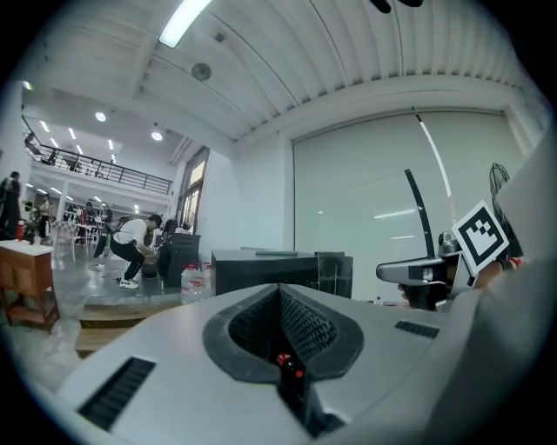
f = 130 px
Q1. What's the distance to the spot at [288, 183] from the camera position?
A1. 5.8 ft

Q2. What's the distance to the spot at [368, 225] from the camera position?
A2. 4.1 ft

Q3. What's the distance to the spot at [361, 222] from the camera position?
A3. 4.3 ft

